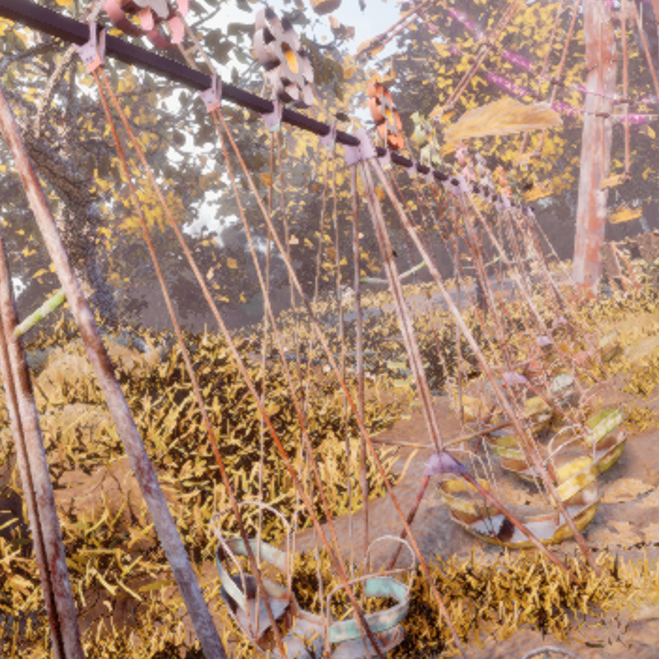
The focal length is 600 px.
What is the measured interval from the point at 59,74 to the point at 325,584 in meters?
15.2

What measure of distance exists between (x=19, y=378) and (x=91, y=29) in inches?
94.9

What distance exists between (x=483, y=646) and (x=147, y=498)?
19.8ft

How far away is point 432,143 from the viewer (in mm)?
12207

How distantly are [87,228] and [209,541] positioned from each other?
1717 cm

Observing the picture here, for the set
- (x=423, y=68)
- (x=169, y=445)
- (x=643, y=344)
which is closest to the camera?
(x=169, y=445)

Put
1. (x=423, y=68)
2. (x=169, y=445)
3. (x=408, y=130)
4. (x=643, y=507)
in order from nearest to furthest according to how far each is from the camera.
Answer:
(x=643, y=507)
(x=169, y=445)
(x=408, y=130)
(x=423, y=68)

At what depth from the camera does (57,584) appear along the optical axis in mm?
2827

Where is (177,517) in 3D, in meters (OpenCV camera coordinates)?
(-2.87, 3.39, 11.21)

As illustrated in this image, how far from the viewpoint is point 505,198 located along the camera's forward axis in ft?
62.3

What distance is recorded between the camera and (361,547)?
10.9 metres

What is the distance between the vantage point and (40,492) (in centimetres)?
281

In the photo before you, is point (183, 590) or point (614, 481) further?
point (614, 481)

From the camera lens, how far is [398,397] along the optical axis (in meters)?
20.3

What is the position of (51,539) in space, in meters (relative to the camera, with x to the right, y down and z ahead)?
(-1.33, 0.98, 2.82)

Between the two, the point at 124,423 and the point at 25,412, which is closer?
the point at 124,423

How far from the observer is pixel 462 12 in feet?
213

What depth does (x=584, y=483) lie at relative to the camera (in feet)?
29.7

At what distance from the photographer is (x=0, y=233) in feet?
9.22

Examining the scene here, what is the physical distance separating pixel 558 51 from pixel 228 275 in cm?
3945

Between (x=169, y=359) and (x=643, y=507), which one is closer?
(x=643, y=507)

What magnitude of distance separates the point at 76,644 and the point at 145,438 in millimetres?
9544

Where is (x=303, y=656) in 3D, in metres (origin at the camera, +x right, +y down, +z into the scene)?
(-0.37, 3.62, 7.22)
